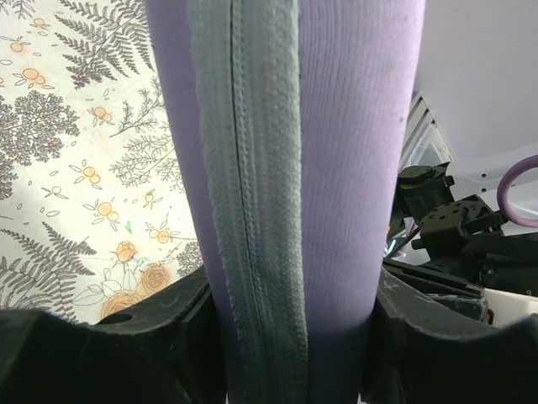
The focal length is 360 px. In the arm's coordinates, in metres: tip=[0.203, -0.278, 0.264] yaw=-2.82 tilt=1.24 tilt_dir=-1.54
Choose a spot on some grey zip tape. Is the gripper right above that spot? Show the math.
Grey zip tape: pixel (243, 29)
Where the gripper would land: (121, 279)
Gap right in the picture ~ -0.071 m (measured in the arm's xy plane; from this camera angle, the point appears right of the landing spot)
Gap up in the picture ~ 0.019 m
Picture right, in the arm's axes = (cos(yaw), sin(yaw)) = (cos(-2.82), sin(-2.82)) = (-0.949, -0.316)
Picture up, in the arm's axes = (-sin(yaw), cos(yaw)) = (0.316, -0.949)
Move = gap right * picture right + gap up * picture up = -0.071 * (-0.949, -0.316) + 0.019 * (0.316, -0.949) = (0.073, 0.004) m
New position = tip + move = (0.203, -0.278) + (0.073, 0.004) = (0.276, -0.274) m
Length of the move = sqrt(0.073**2 + 0.004**2) = 0.073 m
Lined up (within 0.02 m)? 0.073 >= 0.02, so no
